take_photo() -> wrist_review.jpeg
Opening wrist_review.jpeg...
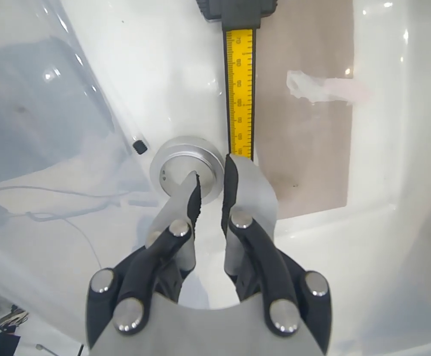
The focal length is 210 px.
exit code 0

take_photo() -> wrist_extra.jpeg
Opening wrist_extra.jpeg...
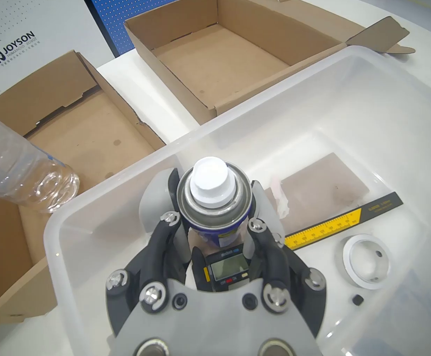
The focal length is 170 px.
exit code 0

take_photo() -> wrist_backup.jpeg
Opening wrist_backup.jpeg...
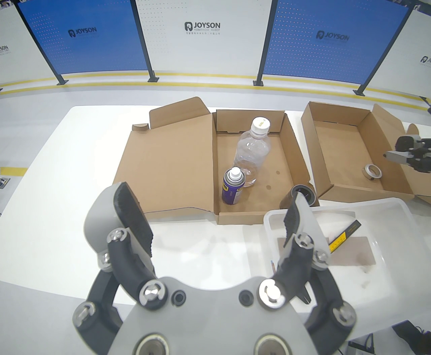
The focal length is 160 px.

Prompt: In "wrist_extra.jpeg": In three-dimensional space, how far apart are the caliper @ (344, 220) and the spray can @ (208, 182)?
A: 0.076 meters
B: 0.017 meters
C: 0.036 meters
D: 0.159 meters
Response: D

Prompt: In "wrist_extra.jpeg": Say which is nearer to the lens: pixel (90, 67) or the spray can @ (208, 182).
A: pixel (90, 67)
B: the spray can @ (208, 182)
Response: B

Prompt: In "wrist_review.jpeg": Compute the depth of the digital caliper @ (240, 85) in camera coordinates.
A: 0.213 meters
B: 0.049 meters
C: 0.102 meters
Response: C

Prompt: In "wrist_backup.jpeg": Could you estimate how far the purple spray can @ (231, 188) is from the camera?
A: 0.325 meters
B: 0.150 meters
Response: A

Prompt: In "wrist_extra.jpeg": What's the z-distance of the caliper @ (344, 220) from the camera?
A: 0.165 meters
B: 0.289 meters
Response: A

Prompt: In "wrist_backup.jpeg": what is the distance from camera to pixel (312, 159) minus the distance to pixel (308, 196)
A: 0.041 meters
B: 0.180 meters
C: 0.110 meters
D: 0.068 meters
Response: C

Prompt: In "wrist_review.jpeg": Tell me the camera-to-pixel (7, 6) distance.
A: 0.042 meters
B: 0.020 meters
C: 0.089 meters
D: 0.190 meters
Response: C

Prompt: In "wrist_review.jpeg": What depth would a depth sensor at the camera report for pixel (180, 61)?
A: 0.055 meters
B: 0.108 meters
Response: B

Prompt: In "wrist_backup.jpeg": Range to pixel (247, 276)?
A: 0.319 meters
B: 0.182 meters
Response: A

